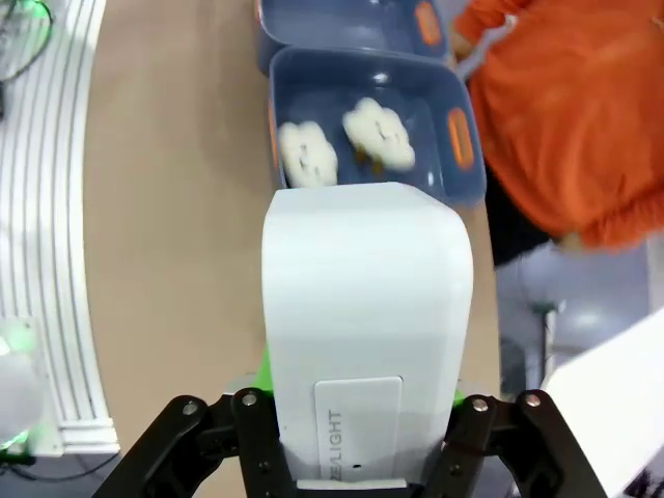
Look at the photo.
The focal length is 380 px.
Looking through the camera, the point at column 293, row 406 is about 8.2 cm away.
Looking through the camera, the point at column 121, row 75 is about 41.8 cm away.
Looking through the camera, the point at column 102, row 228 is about 40.2 cm away.
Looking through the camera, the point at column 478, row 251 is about 58.5 cm away.
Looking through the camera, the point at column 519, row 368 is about 119.8 cm away.
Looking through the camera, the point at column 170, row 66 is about 44.1 cm away.
